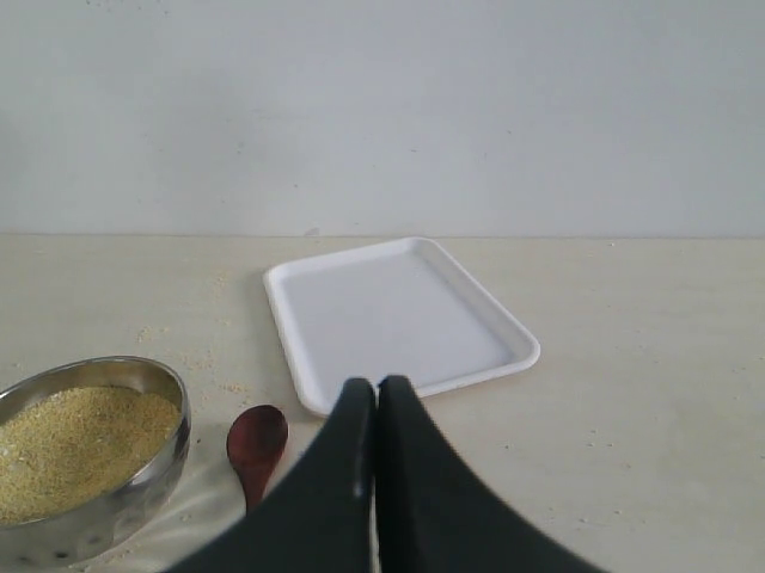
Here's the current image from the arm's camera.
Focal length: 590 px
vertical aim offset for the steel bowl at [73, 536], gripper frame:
down 161 mm
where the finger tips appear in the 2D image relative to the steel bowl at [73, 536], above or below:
above
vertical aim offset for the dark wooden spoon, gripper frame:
down 182 mm
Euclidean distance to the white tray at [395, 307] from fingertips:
442 mm
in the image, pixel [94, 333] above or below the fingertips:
above
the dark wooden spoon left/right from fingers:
left 80 mm
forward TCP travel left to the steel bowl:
131 mm
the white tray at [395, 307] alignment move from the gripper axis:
right 20 mm and down 165 mm
